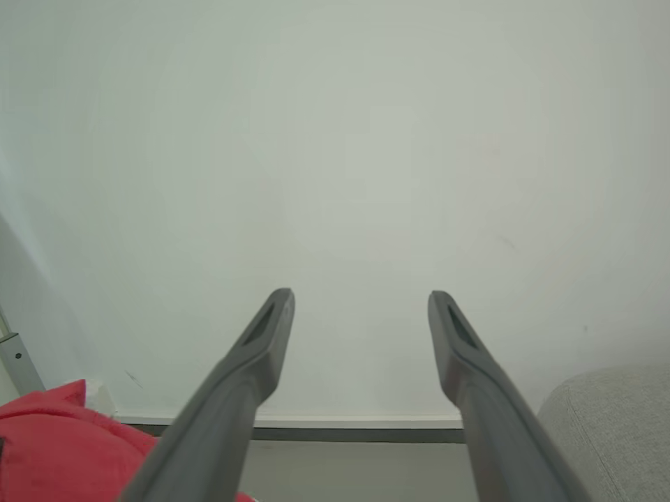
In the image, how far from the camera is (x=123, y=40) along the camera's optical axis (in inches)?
25.91

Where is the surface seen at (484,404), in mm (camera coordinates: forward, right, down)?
(66, 31, 32)

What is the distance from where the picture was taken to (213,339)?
77.9 cm

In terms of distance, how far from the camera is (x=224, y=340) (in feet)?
2.535

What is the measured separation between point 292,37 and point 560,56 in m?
0.415

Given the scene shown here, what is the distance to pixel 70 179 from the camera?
76.7cm

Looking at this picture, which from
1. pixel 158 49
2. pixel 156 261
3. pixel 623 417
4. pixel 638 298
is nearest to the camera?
pixel 623 417

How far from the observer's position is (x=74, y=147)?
2.441 ft

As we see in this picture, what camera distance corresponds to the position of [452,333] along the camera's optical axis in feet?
0.279

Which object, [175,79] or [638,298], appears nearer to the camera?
[638,298]

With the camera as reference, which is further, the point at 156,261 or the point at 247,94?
the point at 156,261

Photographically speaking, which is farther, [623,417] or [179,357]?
[179,357]

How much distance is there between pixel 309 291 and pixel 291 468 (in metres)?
0.400

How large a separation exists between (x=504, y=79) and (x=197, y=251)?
64.0 centimetres

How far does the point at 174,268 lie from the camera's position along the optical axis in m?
0.757

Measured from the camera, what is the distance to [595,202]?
51.6 cm

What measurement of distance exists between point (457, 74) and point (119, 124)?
2.063ft

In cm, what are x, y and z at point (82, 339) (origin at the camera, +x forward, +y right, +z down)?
(88.2, -63.9, 22.6)

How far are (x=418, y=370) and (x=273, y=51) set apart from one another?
643mm

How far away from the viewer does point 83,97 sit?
71.0 centimetres

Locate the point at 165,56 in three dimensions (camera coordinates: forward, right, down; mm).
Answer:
(646, -300, -344)

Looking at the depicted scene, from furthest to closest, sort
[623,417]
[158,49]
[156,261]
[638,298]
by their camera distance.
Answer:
[156,261] → [158,49] → [638,298] → [623,417]

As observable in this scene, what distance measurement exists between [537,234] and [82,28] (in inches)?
35.42
